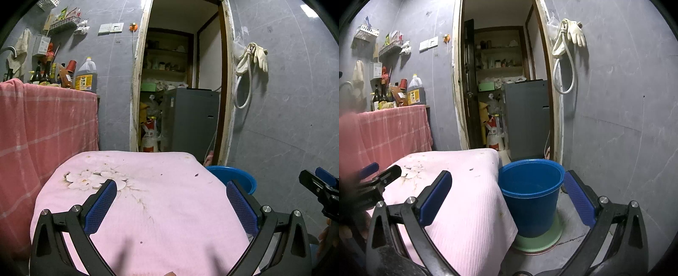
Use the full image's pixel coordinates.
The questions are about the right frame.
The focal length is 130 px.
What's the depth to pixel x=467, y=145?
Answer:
94.2 cm
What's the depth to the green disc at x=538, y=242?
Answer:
41.7 cm
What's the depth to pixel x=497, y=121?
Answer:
185.6 cm
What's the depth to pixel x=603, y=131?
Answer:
57.4 cm
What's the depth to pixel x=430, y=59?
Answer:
74.1 cm
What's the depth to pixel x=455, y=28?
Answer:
69.6 cm
